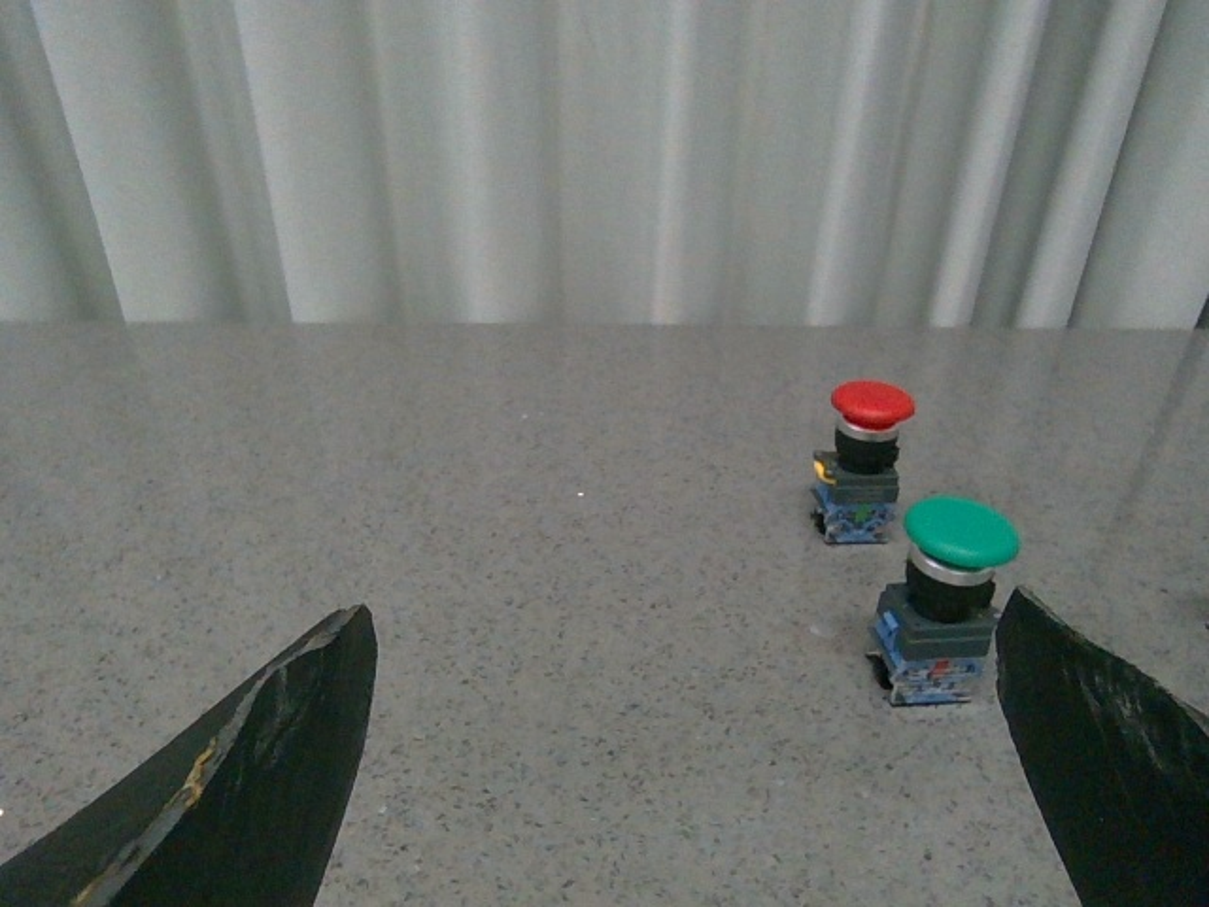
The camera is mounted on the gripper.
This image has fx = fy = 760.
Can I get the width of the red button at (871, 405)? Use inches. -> ~1.4 in.
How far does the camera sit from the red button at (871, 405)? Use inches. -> ~13.7 in.
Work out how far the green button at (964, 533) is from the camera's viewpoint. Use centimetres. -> ~25.9 cm.
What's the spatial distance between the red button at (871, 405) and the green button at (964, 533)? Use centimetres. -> ~10.2 cm.
